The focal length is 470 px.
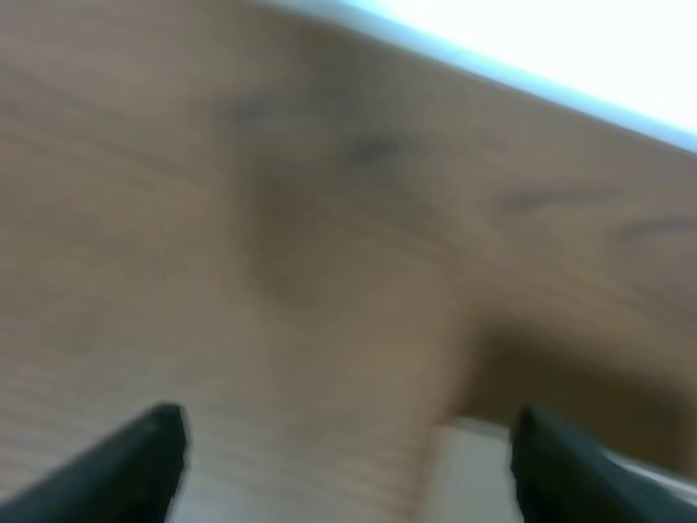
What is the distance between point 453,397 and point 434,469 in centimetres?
4.5

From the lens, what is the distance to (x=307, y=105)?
0.314 m

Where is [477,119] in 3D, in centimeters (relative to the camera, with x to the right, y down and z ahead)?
(9.3, -10.3, 34.3)

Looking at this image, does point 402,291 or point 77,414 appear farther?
point 402,291

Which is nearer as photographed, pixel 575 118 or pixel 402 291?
pixel 402 291

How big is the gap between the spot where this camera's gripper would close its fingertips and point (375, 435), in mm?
199

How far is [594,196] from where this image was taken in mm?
354

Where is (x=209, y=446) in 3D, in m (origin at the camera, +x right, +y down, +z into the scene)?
(-0.077, 0.103, 0.259)

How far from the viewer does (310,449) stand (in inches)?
10.65

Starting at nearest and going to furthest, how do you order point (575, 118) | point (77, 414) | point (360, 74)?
point (77, 414), point (360, 74), point (575, 118)

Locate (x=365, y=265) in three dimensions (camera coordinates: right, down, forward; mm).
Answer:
(10, 2, 301)

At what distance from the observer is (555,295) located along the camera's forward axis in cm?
32.9

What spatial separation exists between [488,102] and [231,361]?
0.256 meters

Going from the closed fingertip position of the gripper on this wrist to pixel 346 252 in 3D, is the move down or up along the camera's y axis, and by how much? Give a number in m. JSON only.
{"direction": "up", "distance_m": 0.040}

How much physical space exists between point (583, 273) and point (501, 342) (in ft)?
0.274

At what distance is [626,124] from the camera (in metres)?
0.375

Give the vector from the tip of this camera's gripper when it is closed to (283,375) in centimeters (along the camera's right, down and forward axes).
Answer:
(-3.5, 3.3, 18.0)

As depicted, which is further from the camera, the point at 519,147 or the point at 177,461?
the point at 519,147

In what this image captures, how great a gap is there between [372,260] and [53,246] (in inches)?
7.34

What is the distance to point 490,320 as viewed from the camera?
1.028 feet

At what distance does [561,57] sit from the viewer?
334 millimetres

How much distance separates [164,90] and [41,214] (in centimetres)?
10.4

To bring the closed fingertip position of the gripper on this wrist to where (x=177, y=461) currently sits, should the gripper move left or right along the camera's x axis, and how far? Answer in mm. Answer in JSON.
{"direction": "left", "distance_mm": 33}

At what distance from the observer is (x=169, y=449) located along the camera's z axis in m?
0.092

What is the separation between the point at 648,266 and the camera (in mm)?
351

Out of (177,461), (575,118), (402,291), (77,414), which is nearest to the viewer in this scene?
(177,461)
